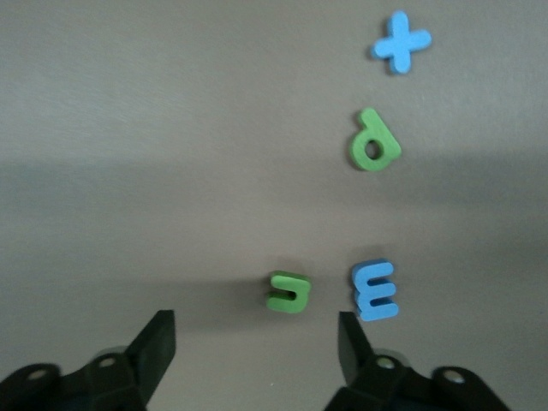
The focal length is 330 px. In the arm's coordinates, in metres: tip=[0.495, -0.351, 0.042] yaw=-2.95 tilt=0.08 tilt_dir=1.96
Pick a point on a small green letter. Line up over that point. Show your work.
Small green letter: at (297, 284)
Where the gripper would land: (259, 296)
Offset right in the image ≈ 0.024 m
Offset up in the image ≈ 0.012 m
Image right, in the arm's axes = (cos(yaw), sin(yaw)) = (cos(-2.95), sin(-2.95)) = (-0.982, -0.190)
Image up, in the arm's axes = (-sin(yaw), cos(yaw)) = (0.190, -0.982)
Move = offset right × image right + offset up × image up = 0.024 × (-0.982, -0.190) + 0.012 × (0.190, -0.982) = (-0.021, -0.016) m
Goal = tip + move = (0.495, -0.351) + (-0.021, -0.016) = (0.474, -0.367) m
Distance to move = √((-0.021)² + (-0.016)²) = 0.026 m
Lined up already (within 0.02 m)? 0.026 ≥ 0.02, so no
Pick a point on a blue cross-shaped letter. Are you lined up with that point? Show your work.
Blue cross-shaped letter: at (395, 47)
Where the gripper would land: (259, 296)
Offset right in the image ≈ 0.077 m
Offset up in the image ≈ 0.143 m
Image right, in the arm's axes = (cos(yaw), sin(yaw)) = (cos(-2.95), sin(-2.95)) = (-0.982, -0.190)
Image up, in the arm's axes = (-sin(yaw), cos(yaw)) = (0.190, -0.982)
Move = offset right × image right + offset up × image up = 0.077 × (-0.982, -0.190) + 0.143 × (0.190, -0.982) = (-0.048, -0.155) m
Goal = tip + move = (0.495, -0.351) + (-0.048, -0.155) = (0.447, -0.506) m
Distance to move = √((-0.048)² + (-0.155)²) = 0.162 m
Lined up (within 0.02 m)? 0.162 ≥ 0.02, so no
